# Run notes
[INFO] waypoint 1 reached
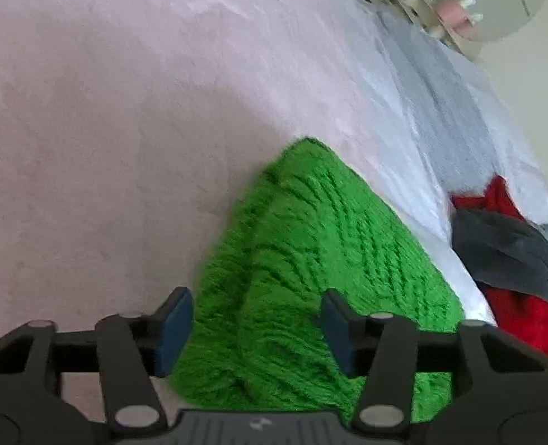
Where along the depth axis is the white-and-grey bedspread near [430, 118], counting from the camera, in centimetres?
89.1 centimetres
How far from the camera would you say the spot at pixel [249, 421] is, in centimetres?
6.2 centimetres
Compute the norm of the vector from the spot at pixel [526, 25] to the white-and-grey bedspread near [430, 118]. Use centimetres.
110.3 centimetres
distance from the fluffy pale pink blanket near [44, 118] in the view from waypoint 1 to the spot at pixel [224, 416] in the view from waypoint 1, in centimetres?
17.0 centimetres
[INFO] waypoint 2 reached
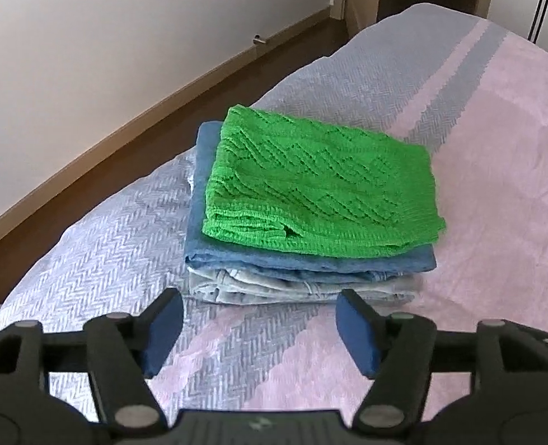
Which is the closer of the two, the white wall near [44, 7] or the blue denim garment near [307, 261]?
The blue denim garment
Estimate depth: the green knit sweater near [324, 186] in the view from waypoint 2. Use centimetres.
45.8 centimetres
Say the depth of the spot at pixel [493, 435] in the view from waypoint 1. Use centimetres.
5.3 centimetres
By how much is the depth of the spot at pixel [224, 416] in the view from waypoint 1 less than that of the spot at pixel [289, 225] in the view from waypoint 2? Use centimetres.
34.4 centimetres
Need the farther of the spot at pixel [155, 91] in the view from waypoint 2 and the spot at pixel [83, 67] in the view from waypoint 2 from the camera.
The spot at pixel [155, 91] in the view from waypoint 2
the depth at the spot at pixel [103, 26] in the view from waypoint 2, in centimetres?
119.3 centimetres
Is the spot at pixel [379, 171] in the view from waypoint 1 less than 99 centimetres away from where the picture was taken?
Yes
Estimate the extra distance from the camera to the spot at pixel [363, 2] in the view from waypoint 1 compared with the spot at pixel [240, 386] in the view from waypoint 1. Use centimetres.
89.9 centimetres
